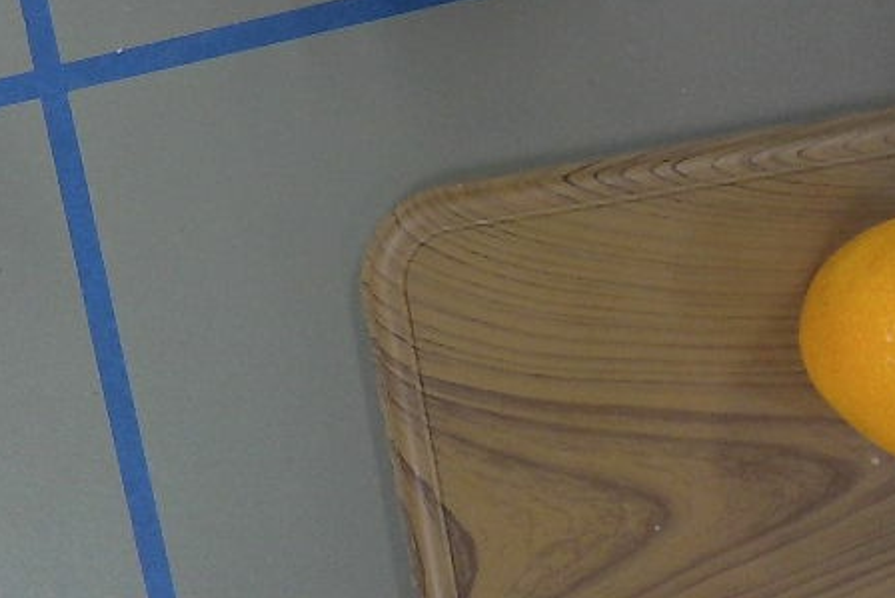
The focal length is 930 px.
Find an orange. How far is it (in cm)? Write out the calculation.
Pixel: (888, 345)
Edges: (874, 227), (874, 443)
Span in pixels = 443 - 227 = 216 px
True span ~ 6.1 cm
Depth = focal length * true span / span in pixels = 930 * 6.1 / 216 = 26.3 cm
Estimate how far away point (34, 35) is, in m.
0.33
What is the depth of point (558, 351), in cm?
30.3
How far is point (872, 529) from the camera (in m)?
0.30
